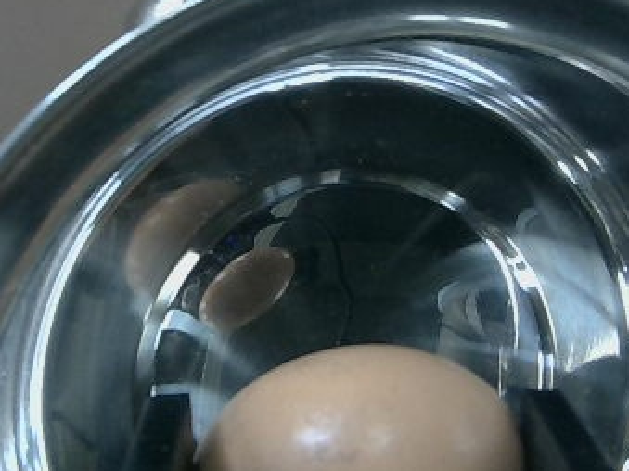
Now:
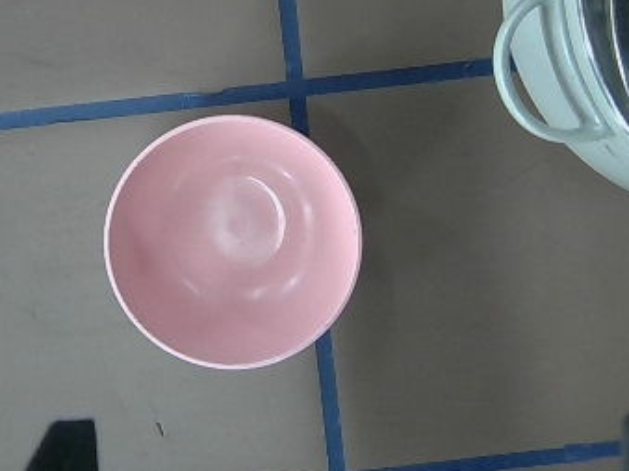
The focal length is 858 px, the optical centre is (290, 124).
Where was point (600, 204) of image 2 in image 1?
out of view
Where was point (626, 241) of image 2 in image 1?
out of view
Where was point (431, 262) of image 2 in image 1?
out of view
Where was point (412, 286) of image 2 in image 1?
out of view
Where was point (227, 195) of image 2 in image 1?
out of view
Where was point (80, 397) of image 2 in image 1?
out of view
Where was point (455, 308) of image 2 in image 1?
out of view
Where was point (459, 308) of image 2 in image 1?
out of view
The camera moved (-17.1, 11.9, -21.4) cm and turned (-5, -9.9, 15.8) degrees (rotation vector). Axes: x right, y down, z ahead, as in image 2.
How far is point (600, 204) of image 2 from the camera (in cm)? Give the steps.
In image 1: out of view, so can't triangulate
Depth by eye: about 49.8 cm
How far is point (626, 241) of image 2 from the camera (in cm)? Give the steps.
In image 1: out of view, so can't triangulate
Depth by eye: about 50.0 cm
